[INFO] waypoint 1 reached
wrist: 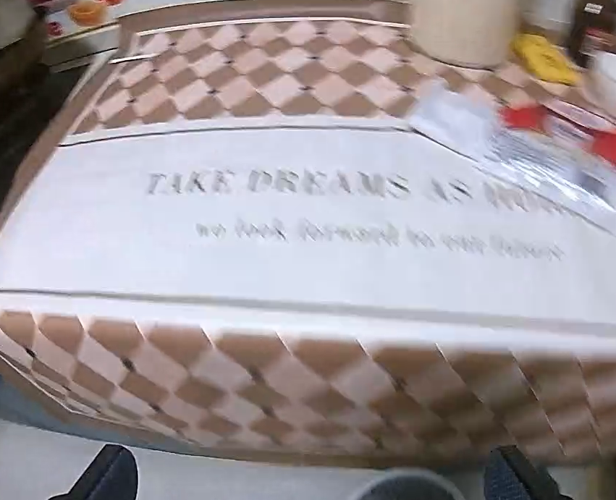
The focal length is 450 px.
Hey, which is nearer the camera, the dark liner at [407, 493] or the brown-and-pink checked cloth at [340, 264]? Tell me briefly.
Should be the brown-and-pink checked cloth.
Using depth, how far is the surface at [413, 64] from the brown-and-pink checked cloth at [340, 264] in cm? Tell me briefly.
Straight line: 38.3 centimetres.
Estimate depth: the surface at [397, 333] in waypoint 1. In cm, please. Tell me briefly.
35.5 centimetres or so.
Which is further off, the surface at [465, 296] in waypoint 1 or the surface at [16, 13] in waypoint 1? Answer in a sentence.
The surface at [16, 13] in waypoint 1 is further away.
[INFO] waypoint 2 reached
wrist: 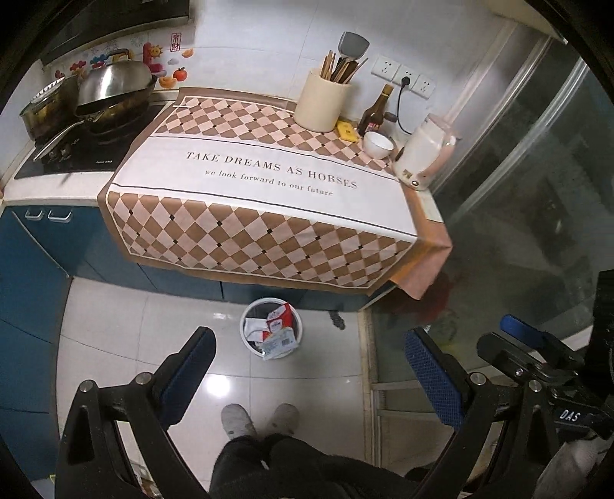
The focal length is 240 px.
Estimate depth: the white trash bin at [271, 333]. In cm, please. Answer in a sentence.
It's roughly 93.3 centimetres from the lens.
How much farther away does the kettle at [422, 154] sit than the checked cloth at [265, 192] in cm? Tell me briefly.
9.0 centimetres behind.
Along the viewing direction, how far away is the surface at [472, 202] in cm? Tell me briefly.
Estimated at 72.3 centimetres.
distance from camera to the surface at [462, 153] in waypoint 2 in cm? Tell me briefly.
Depth: 72.4 centimetres.
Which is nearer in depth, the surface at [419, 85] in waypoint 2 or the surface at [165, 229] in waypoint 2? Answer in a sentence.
The nearer one is the surface at [165, 229] in waypoint 2.
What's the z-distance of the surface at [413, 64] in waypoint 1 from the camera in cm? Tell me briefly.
61.1 centimetres or so.
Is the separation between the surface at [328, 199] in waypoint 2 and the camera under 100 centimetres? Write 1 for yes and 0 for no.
1
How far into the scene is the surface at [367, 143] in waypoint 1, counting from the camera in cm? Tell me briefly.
Depth: 50.3 centimetres.
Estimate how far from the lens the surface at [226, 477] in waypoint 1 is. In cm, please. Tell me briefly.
100.1 centimetres.
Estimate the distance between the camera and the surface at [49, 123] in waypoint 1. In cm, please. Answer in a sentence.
The camera is 60.3 centimetres from the surface at [49, 123] in waypoint 1.
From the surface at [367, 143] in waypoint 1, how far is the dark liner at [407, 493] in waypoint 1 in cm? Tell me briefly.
Somewhere around 67.9 centimetres.
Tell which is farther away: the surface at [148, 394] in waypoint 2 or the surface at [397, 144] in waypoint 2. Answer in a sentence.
I'd go with the surface at [397, 144] in waypoint 2.
